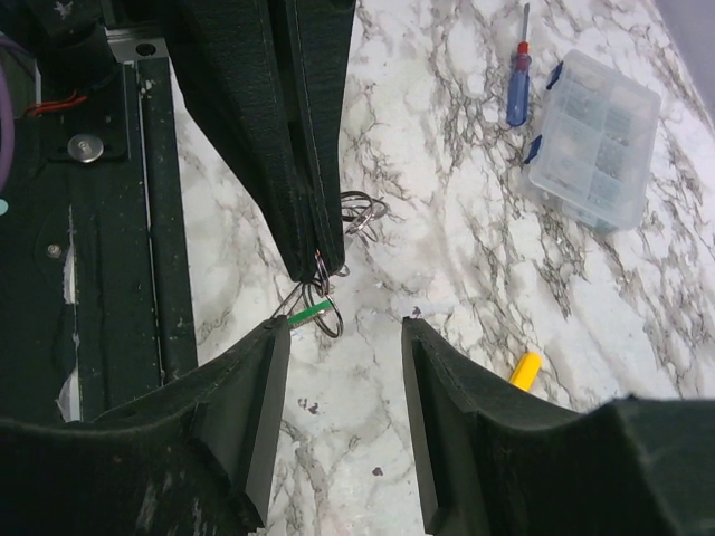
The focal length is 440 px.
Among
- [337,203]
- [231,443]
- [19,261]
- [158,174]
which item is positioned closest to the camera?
[231,443]

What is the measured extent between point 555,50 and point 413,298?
0.413 meters

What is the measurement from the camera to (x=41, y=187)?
0.390 m

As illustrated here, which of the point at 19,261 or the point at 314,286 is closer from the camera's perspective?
the point at 314,286

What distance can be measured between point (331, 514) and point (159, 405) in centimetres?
34.6

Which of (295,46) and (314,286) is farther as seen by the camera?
(314,286)

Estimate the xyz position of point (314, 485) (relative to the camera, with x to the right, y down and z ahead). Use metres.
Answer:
(-0.040, 0.183, 0.373)

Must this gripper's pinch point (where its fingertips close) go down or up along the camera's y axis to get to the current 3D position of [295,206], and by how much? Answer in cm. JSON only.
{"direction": "up", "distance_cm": 3.8}

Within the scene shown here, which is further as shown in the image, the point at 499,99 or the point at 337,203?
the point at 499,99

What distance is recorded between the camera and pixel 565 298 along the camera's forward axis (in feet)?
1.571

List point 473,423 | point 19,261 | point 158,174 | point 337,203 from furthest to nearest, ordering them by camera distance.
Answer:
point 158,174
point 19,261
point 337,203
point 473,423

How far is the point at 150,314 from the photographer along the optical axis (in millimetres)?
384

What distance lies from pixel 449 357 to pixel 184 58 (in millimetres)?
116

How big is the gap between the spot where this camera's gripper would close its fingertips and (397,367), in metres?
0.280

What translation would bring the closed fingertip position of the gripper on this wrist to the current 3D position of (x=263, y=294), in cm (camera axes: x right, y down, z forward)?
(-8.6, 0.2, 26.0)

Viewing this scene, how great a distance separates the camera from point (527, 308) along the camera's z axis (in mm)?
466

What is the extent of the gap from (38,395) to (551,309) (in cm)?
48.4

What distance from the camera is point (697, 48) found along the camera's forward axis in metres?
0.631

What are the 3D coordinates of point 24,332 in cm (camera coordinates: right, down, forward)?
(-27.8, 5.0, 35.7)

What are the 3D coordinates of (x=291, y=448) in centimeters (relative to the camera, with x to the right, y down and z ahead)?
(-6.0, 15.3, 37.7)

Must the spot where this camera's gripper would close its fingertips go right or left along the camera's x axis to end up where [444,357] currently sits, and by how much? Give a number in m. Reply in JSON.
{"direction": "right", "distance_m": 0.025}

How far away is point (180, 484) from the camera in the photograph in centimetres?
6.3

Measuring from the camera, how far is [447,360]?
100mm

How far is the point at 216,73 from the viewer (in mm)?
105

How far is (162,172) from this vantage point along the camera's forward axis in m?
0.425

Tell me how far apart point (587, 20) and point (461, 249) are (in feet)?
1.391

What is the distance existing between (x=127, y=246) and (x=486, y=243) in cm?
35.8
